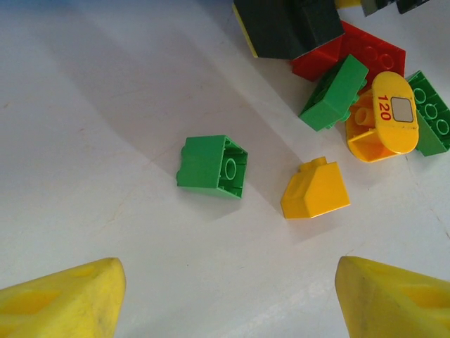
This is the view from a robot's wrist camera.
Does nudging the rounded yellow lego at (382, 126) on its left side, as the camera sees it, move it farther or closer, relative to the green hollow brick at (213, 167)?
farther
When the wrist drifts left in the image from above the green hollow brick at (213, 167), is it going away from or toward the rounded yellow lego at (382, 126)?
away from
